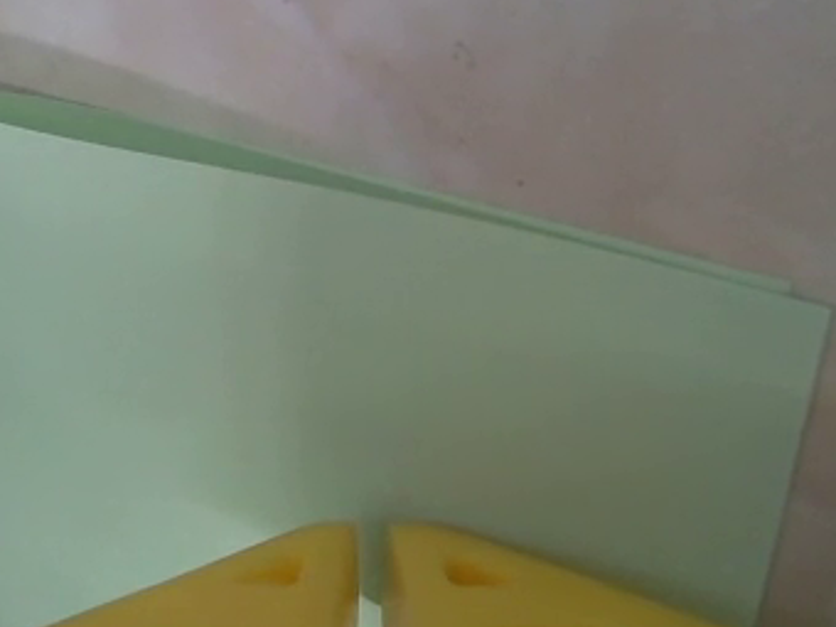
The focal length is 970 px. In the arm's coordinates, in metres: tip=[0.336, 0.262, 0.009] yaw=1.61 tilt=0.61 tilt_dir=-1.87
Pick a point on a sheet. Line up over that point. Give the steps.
Sheet: pixel (328, 343)
Where the gripper would land: (381, 567)
Gap right in the picture ≈ -0.004 m
Gap up in the picture ≈ 0.023 m
Picture right, in the arm's axes = (cos(yaw), sin(yaw)) = (cos(1.61), sin(1.61)) = (-0.039, 0.999)
Picture up, in the arm's axes = (-sin(yaw), cos(yaw)) = (-0.999, -0.039)
Move = gap right × picture right + gap up × picture up = -0.004 × (-0.039, 0.999) + 0.023 × (-0.999, -0.039) = (-0.023, -0.005) m
Goal = tip + move = (0.336, 0.262) + (-0.023, -0.005) = (0.313, 0.257) m
Length of the move = √((-0.023)² + (-0.005)²) = 0.024 m
Lined up before moving (within 0.02 m)? 0.024 ≥ 0.02, so no
